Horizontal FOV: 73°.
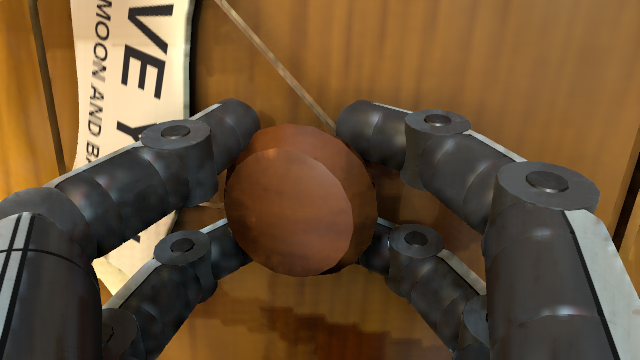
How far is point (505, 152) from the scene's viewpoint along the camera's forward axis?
3.62 inches

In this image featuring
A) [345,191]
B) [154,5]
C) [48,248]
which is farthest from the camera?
[154,5]

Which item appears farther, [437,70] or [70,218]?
[437,70]

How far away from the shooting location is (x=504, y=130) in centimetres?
12.5

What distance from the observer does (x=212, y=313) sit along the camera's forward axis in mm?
186

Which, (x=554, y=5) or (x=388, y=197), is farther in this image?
(x=388, y=197)

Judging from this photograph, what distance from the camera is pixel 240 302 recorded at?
0.588ft

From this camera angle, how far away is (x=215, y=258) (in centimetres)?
12.6

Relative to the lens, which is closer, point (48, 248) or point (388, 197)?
point (48, 248)

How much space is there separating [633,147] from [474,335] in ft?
0.23

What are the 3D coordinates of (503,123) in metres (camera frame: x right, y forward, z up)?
(0.053, 0.124, 0.016)

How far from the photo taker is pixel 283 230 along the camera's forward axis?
112 mm

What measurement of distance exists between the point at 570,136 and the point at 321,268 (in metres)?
0.08

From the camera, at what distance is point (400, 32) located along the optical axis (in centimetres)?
12.5

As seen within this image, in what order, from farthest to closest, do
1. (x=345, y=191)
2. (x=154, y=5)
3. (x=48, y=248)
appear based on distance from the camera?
(x=154, y=5) → (x=345, y=191) → (x=48, y=248)

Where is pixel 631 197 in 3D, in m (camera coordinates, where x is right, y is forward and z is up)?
(0.089, 0.124, -0.005)

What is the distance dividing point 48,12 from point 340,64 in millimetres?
113

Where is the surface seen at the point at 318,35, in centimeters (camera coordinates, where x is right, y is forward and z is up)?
(0.0, 13.3, 4.4)

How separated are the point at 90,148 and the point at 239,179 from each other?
0.09 meters

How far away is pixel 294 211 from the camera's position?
0.11m

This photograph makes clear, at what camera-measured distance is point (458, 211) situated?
9.3cm

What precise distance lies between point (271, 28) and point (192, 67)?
1.30 inches

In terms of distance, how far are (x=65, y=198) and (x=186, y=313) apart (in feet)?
0.16
